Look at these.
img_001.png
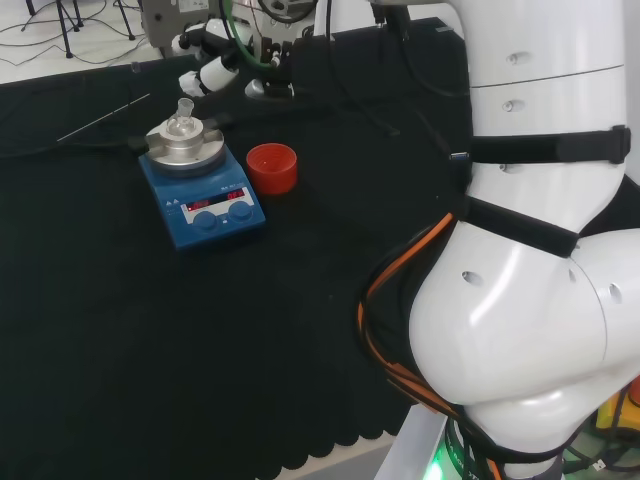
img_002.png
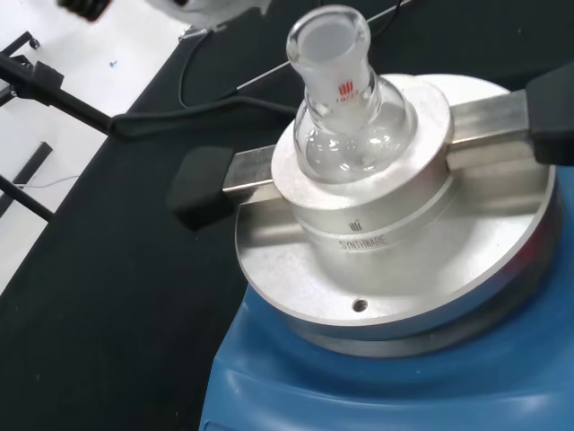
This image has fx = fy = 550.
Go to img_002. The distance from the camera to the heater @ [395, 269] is 22.8 cm.
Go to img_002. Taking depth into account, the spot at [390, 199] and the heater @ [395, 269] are 3.3 cm apart.
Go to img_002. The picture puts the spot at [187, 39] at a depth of 67.6 cm.
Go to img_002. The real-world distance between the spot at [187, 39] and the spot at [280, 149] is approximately 47.9 cm.
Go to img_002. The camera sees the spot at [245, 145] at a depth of 47.8 cm.
